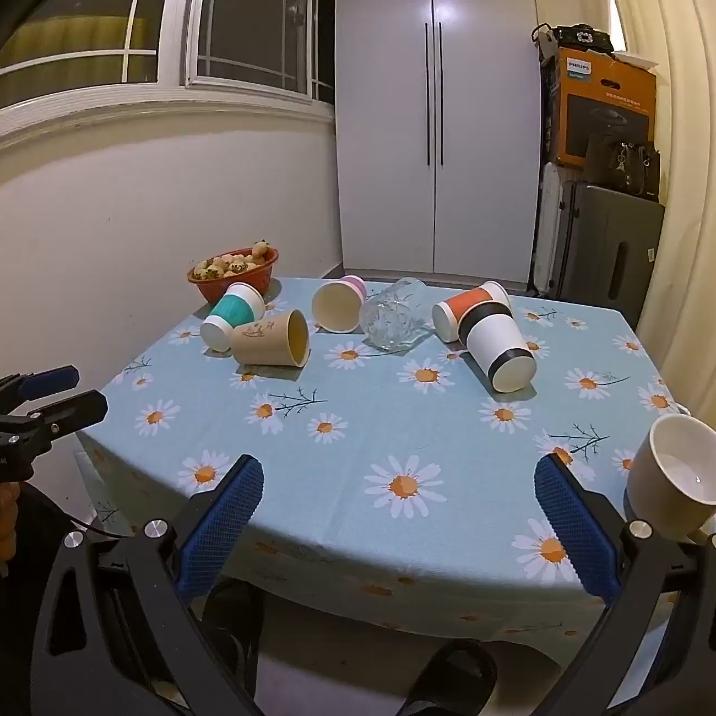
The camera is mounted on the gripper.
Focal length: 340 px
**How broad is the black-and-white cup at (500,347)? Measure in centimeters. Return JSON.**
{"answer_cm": 5.9}

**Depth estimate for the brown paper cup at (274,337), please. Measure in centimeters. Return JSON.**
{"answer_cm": 37.6}

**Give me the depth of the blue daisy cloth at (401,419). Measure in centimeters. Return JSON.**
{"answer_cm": 33.7}

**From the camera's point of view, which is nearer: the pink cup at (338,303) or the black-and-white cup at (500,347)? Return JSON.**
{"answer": "black-and-white cup"}

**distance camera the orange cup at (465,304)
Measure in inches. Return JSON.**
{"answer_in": 16.9}

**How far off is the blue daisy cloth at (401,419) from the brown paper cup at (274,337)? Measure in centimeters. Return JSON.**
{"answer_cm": 17.5}

